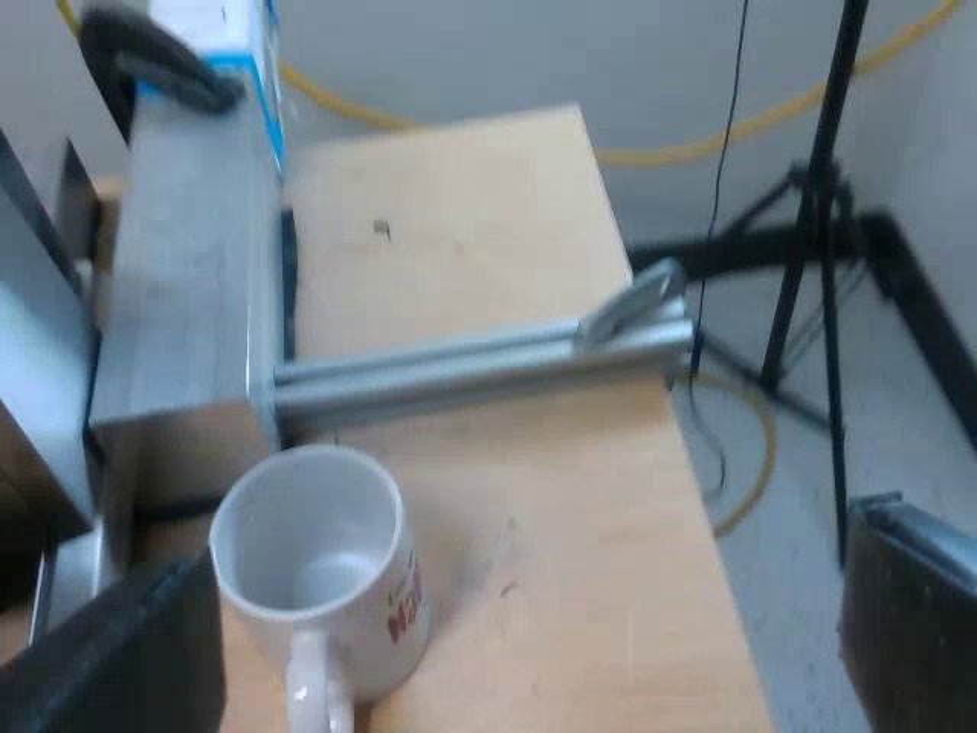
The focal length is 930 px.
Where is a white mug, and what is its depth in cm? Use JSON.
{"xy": [313, 558], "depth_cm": 44.7}
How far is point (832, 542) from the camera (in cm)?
125.3
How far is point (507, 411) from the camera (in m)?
0.54
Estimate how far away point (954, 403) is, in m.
1.39
